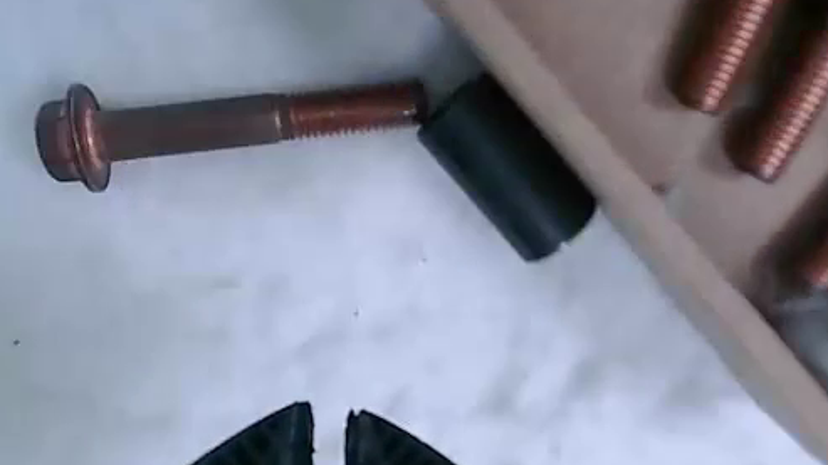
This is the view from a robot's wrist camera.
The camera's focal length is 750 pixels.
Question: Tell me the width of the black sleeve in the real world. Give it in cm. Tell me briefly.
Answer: 1.8 cm, roughly.

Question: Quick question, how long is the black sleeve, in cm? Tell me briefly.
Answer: Around 3.7 cm long.

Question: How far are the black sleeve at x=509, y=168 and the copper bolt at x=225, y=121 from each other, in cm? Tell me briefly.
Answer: Roughly 5.6 cm in a straight line.

